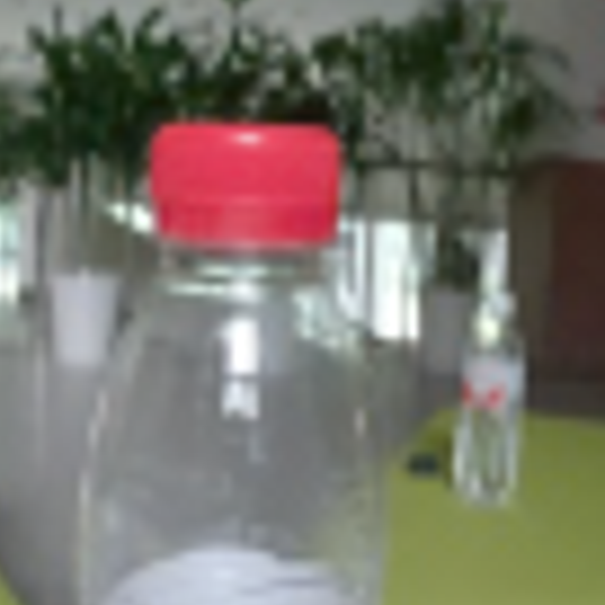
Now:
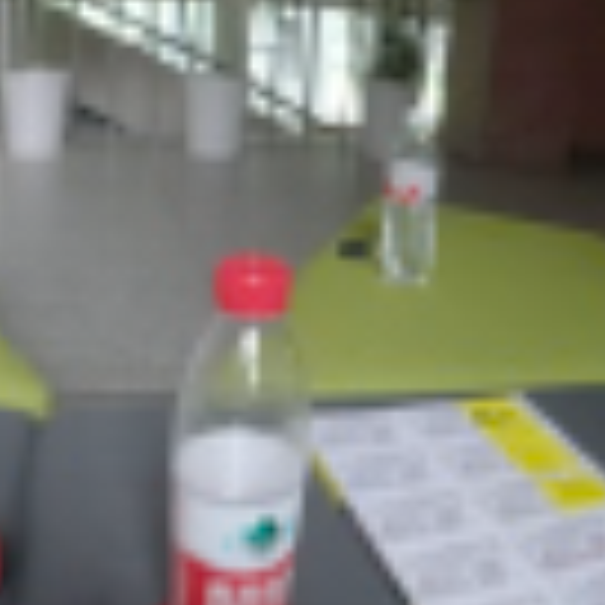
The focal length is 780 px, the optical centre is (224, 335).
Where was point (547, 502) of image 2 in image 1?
out of view
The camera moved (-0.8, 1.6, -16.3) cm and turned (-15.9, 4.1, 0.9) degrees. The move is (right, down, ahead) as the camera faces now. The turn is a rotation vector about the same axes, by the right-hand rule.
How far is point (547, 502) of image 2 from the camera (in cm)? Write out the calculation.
Match in image 1: out of view, so can't triangulate
Estimated depth ≈ 55.3 cm
